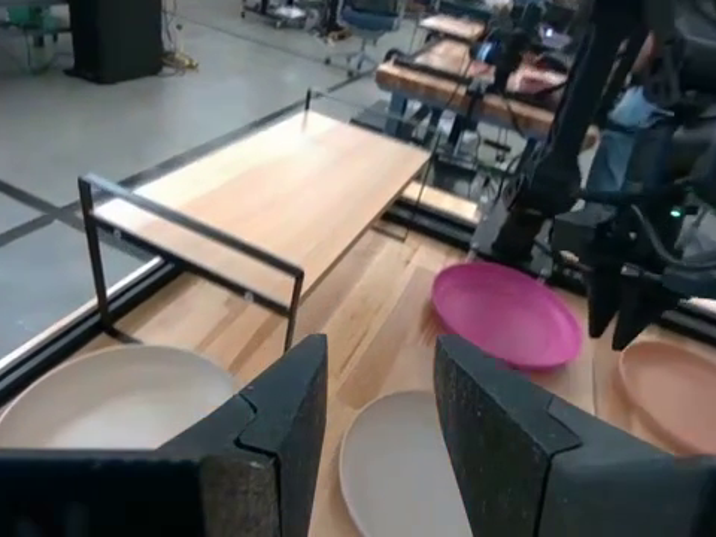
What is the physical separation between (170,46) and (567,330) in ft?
14.336

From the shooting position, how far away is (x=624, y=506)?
47mm

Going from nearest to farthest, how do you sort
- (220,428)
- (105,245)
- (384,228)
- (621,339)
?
(220,428), (621,339), (384,228), (105,245)

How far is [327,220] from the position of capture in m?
0.470

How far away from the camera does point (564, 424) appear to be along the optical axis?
0.066 m

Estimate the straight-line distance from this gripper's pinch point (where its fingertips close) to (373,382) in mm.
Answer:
414

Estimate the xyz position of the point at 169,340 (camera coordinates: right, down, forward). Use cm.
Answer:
(-19.7, 7.5, 49.5)

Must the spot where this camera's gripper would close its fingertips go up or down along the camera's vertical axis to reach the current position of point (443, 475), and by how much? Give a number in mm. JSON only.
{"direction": "down", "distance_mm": 167}

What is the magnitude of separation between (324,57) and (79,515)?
17.205 ft

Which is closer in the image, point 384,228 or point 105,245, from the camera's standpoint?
point 384,228

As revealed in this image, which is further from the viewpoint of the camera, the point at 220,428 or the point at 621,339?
the point at 621,339

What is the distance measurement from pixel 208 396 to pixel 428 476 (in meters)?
0.213

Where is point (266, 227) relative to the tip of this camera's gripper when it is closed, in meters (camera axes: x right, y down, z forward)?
(-0.090, -0.057, 0.325)

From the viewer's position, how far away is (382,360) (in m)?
0.541

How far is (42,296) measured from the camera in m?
1.661

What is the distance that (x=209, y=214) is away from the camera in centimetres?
43.4

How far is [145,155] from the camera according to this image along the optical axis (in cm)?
266.6

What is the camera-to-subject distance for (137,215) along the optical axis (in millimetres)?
404

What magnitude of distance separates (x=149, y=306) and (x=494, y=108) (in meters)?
1.468

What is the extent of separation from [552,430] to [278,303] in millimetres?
304

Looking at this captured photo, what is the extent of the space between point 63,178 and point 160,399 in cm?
232.4

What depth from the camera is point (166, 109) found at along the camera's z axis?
128.14 inches

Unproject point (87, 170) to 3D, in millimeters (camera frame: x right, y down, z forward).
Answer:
(-1387, -500, 2419)

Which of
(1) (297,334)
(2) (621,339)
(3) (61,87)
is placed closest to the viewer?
(2) (621,339)

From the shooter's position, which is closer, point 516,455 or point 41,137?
point 516,455

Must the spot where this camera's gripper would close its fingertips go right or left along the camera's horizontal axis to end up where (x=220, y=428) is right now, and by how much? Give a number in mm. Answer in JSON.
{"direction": "left", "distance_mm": 25}

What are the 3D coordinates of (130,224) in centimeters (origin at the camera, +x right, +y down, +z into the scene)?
(-18.9, -3.6, 39.3)
